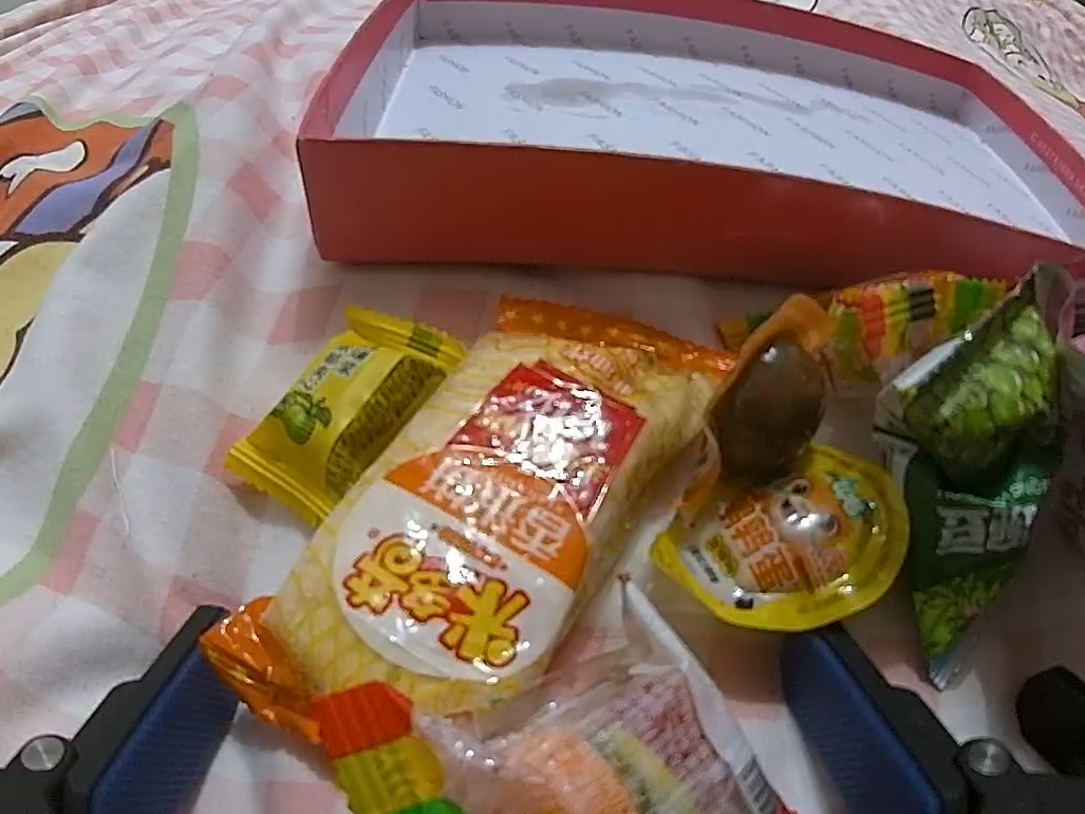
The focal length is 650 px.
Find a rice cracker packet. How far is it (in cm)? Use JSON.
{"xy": [447, 575], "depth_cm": 8.6}
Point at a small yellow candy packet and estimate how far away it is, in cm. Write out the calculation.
Pixel: (371, 380)
Opposite edges: (270, 495), (414, 322)
Span in the image = √((414 − 270)² + (495 − 322)²) = 225 px
True span ≈ 4.2 cm
Depth = focal length × true span / span in the image = 650 × 4.2 / 225 = 12.1 cm
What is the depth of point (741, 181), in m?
0.12
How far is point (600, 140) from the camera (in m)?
0.18
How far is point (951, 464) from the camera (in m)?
0.09
